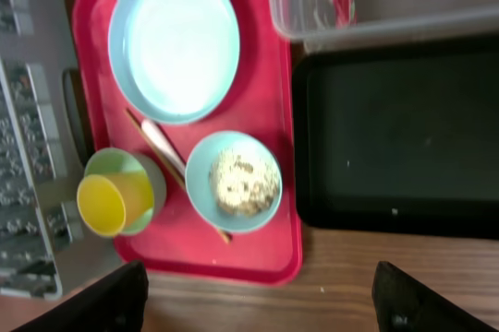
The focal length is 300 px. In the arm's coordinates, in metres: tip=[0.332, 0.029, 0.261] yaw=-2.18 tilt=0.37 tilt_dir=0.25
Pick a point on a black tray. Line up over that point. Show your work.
Black tray: at (425, 119)
Spot straight below the gripper: (327, 153)
Gap right in the picture ≈ 0.099 m
Gap up in the picture ≈ 0.042 m
Picture right, in the arm's axes = (cos(yaw), sin(yaw)) = (cos(-2.18), sin(-2.18)) = (-0.572, -0.820)
Picture up, in the arm's axes = (-sin(yaw), cos(yaw)) = (0.820, -0.572)
Move = gap right · picture right + gap up · picture up = 0.099 · (-0.572, -0.820) + 0.042 · (0.820, -0.572) = (-0.022, -0.105) m
New position = tip + move = (0.332, 0.029) + (-0.022, -0.105) = (0.310, -0.076) m
Length of the move = √((-0.022)² + (-0.105)²) = 0.107 m
Lined up already (within 0.02 m)? 0.107 ≥ 0.02, so no
